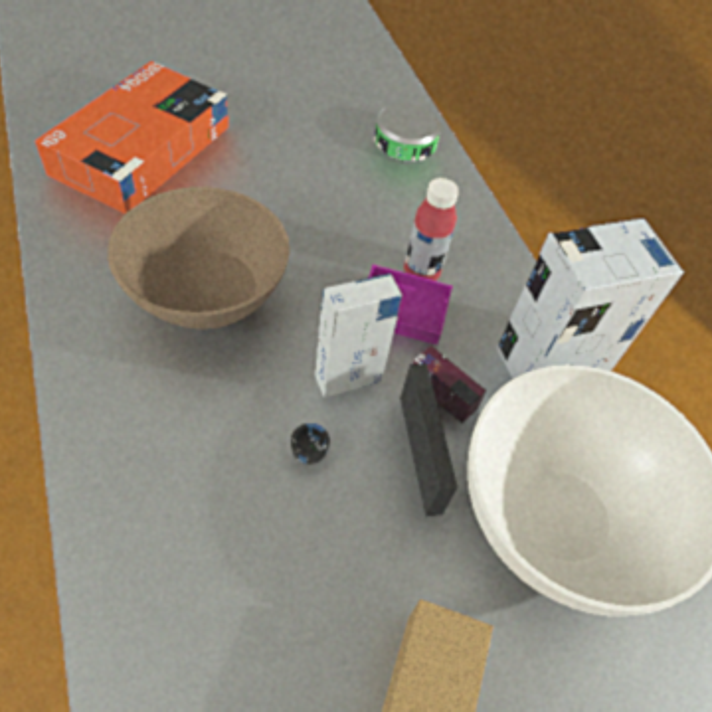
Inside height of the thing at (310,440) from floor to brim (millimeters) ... 12
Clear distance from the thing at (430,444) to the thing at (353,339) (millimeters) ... 26
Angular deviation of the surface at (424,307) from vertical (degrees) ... 90
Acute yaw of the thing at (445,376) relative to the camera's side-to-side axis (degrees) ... 45
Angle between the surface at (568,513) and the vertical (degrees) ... 90
